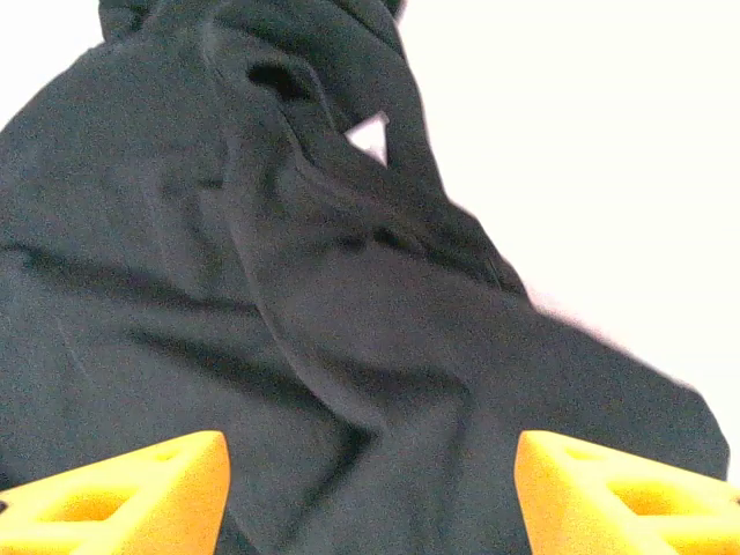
To retreat from the black fabric at pixel (214, 266), should a gripper at the image's centre head right or left in the picture?
A) right
B) left
Answer: A
Pushing the black fabric at pixel (214, 266) from its left side in the image, would it travel toward the edge or the middle of the photo?
A) the edge
B) the middle
Answer: B
